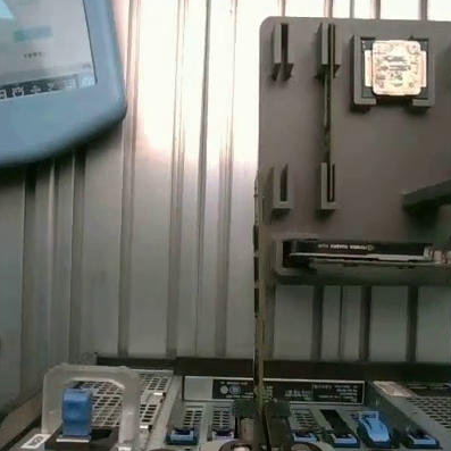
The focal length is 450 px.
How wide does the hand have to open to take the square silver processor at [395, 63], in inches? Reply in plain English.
The true width of the square silver processor at [395, 63] is 1.9 in.
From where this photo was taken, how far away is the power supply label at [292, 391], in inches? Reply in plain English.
The z-distance from the camera to the power supply label at [292, 391] is 13.8 in.
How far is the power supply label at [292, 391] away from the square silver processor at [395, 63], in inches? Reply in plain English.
Taking depth into account, the power supply label at [292, 391] and the square silver processor at [395, 63] are 10.6 in apart.
